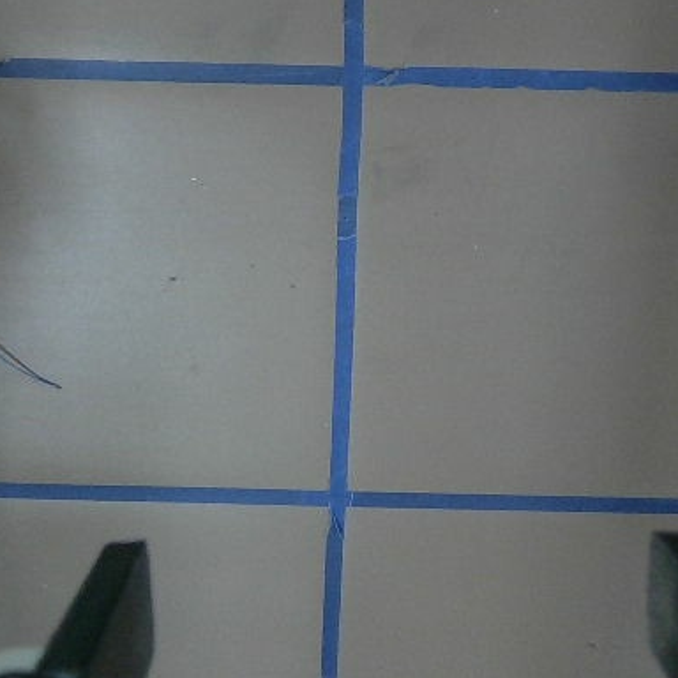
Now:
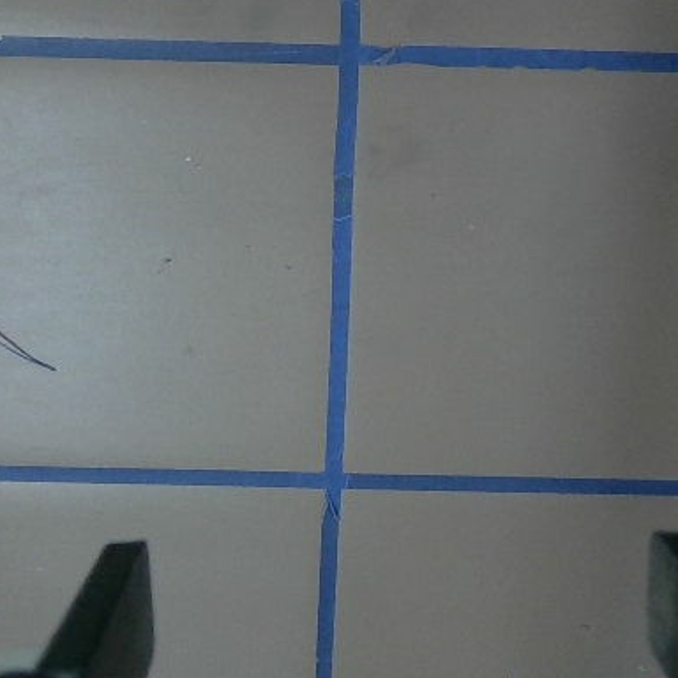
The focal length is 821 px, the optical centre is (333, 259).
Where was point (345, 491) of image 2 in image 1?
[349, 509]
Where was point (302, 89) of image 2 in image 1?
[306, 110]
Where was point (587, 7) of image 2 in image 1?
[589, 28]
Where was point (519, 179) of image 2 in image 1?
[523, 198]
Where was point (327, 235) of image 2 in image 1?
[331, 254]
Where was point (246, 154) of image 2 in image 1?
[250, 174]
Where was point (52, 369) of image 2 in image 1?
[57, 387]
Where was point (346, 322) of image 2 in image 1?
[350, 340]
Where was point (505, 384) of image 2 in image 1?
[509, 402]
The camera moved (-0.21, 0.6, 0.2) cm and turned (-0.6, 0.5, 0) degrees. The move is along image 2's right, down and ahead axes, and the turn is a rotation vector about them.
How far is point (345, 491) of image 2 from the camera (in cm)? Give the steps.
Same point in image 1: (349, 509)
Lens distortion: small
Without the rotation = (349, 509) rotated by (0.6, -0.5, 0) degrees = (342, 500)
Disparity in y = 500 − 491 = 9 px, too small to triangulate
Depth ≈ 47.9 cm
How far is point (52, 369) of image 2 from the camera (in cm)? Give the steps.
Same point in image 1: (57, 387)
Lens distortion: small
Without the rotation = (57, 387) rotated by (0.6, -0.5, 0) degrees = (49, 379)
Disparity in y = 379 − 369 = 10 px
Pixels from centre = 379 − 259 = 120 px
Depth = (focal length × move down − pixels from centre × move ahead) / disparity = (821 × 0.6 − 120 × 0.2) / 10 = (492.6 − 24) / 10 = 468.6 / 10 = 46.9 cm
